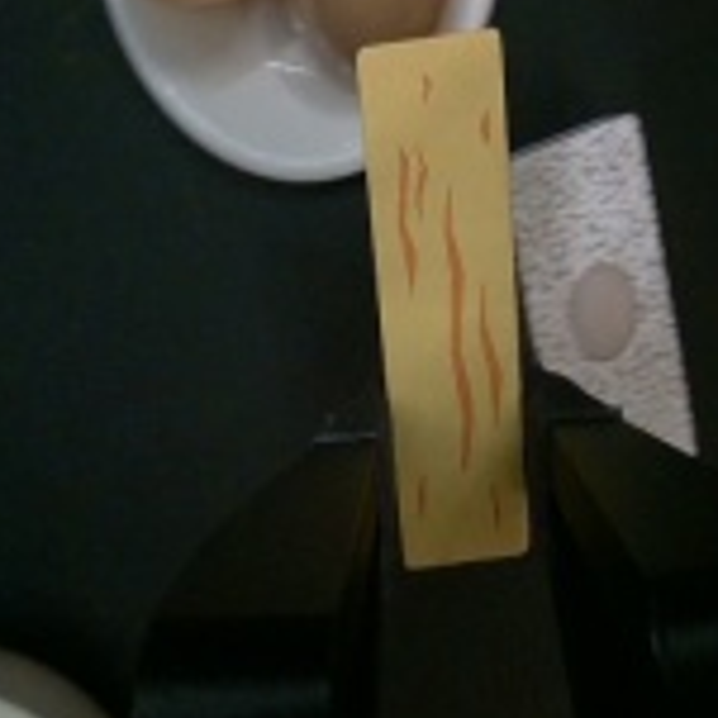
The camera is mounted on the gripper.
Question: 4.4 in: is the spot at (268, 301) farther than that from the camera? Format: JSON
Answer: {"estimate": true}

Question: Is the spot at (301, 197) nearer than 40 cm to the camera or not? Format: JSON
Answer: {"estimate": true}

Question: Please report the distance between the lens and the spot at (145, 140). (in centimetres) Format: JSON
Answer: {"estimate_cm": 21.2}

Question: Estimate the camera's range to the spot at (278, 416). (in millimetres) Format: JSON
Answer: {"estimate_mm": 222}

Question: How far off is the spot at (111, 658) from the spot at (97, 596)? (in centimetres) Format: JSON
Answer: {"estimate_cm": 1.5}

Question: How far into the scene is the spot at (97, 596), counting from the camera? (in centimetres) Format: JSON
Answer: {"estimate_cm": 23.2}

